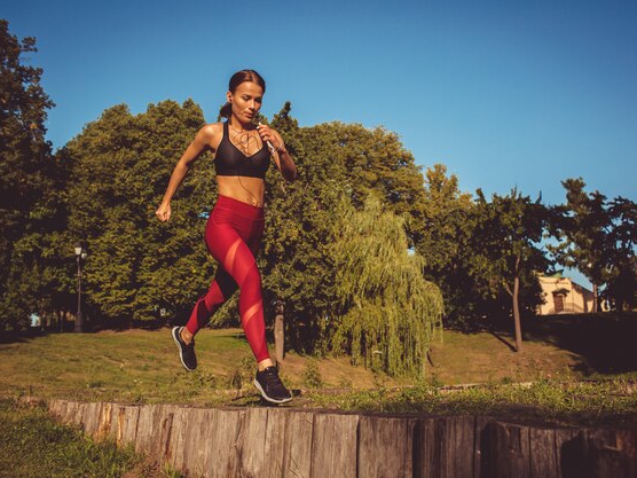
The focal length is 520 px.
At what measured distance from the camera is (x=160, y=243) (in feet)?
111

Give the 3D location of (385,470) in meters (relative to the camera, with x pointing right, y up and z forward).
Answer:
(0.36, -1.23, 2.77)

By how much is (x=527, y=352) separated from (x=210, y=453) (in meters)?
30.8

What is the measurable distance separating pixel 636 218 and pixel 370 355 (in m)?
27.5

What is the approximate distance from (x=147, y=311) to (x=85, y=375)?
19.8 metres

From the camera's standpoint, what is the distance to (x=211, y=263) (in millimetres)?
26228

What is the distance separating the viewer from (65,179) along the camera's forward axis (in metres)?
33.1

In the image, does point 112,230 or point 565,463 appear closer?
point 565,463

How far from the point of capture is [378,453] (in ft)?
9.26

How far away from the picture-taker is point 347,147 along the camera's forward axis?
131 ft

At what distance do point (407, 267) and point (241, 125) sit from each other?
60.0 feet

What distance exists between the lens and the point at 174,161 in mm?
33150

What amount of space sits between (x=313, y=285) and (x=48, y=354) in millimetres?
9330

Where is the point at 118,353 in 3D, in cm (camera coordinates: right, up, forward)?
(-712, -408, 1879)

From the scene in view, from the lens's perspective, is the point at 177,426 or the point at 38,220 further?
the point at 38,220

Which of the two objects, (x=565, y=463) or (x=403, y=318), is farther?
(x=403, y=318)

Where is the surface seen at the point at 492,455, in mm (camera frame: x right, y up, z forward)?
(759, -946, 2254)

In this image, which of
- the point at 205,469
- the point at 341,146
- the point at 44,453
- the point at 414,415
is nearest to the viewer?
the point at 414,415

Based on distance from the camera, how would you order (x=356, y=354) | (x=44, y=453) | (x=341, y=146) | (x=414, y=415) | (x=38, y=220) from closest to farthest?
(x=414, y=415)
(x=44, y=453)
(x=356, y=354)
(x=38, y=220)
(x=341, y=146)

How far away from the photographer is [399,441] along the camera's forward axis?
108 inches

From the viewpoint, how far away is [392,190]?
39852mm

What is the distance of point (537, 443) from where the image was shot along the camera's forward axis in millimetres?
2110

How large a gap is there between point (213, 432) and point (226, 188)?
1.97 m
